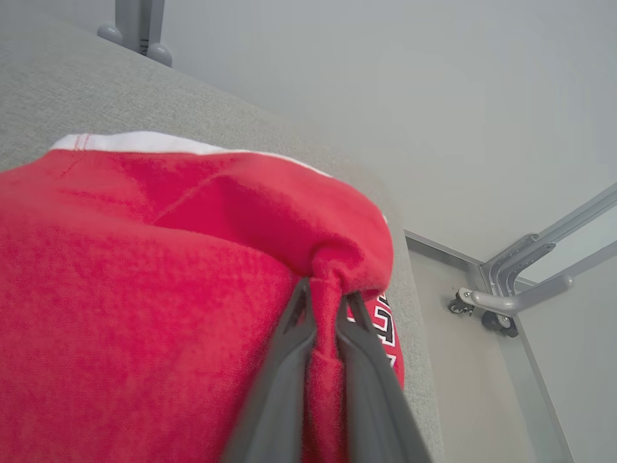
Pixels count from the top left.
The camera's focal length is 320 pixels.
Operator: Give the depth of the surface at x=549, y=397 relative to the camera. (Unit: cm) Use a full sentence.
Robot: From the viewpoint of this photo, the surface at x=549, y=397 is 63.4 centimeters away.
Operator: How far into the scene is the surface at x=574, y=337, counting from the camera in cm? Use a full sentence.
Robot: The surface at x=574, y=337 appears at a camera distance of 64.7 centimeters.
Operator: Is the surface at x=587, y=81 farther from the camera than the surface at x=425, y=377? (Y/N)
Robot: Y
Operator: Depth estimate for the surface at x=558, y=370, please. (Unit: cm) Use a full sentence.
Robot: Looking through the camera, the surface at x=558, y=370 is about 64.6 centimeters away.
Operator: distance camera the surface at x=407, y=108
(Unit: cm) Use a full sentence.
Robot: Looking through the camera, the surface at x=407, y=108 is about 61.5 centimeters away.
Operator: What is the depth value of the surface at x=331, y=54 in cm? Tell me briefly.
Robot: The camera depth at the surface at x=331, y=54 is 55.6 centimeters.
